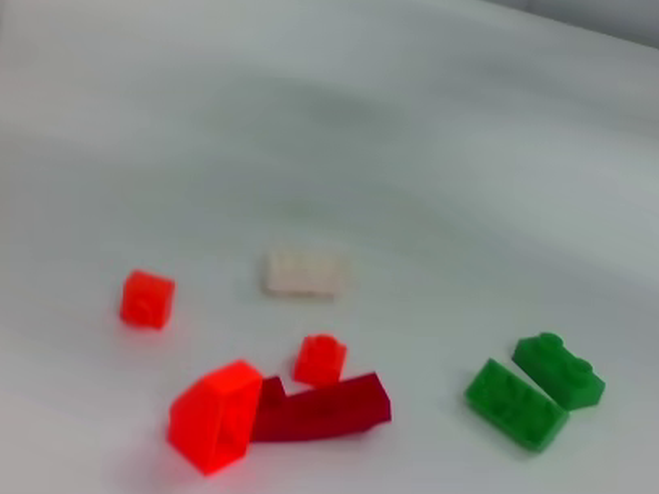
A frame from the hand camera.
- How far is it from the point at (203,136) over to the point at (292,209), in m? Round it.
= 0.07
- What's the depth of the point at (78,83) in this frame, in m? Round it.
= 0.51
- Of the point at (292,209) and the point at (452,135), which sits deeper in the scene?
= point at (452,135)
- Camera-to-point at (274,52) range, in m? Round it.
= 0.61
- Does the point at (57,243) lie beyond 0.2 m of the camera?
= yes
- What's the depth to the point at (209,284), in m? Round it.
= 0.37
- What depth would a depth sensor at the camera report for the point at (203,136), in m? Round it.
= 0.49
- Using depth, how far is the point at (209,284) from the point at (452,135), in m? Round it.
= 0.23
